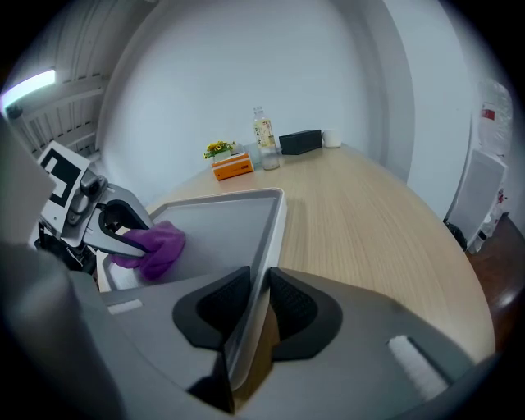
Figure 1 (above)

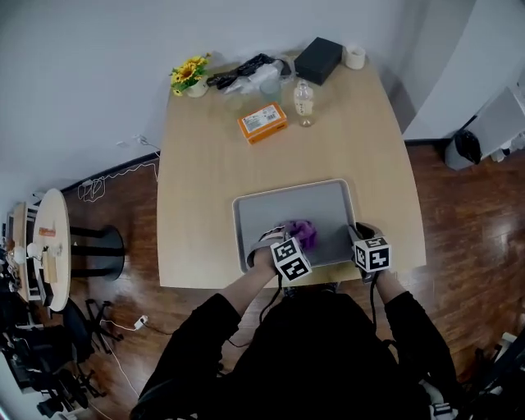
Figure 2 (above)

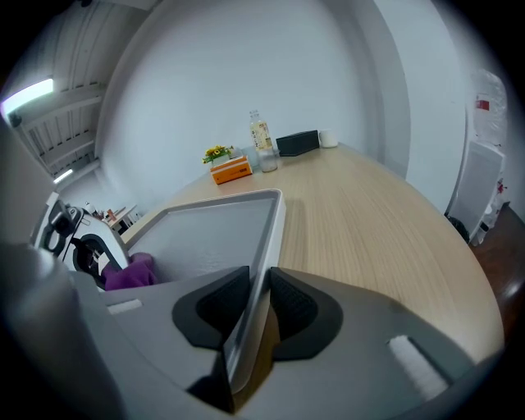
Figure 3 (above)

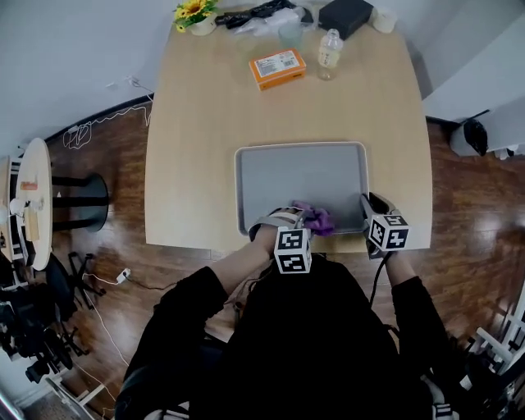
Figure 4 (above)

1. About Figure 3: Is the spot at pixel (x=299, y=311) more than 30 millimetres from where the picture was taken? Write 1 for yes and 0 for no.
1
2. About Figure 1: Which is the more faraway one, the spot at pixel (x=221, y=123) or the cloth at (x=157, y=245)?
The spot at pixel (x=221, y=123).
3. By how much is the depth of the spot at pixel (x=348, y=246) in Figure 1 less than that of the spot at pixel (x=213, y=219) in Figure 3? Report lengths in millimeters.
81 millimetres.
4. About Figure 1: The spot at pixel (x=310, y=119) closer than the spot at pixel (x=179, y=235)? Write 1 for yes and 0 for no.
0
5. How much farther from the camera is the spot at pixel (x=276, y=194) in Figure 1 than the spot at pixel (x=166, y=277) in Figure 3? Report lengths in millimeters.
85 millimetres.
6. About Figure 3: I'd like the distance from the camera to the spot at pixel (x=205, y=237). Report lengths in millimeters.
Around 173 millimetres.
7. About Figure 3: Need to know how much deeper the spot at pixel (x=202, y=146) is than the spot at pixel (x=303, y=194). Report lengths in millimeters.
Around 671 millimetres.
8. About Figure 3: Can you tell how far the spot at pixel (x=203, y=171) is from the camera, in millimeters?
Around 1061 millimetres.
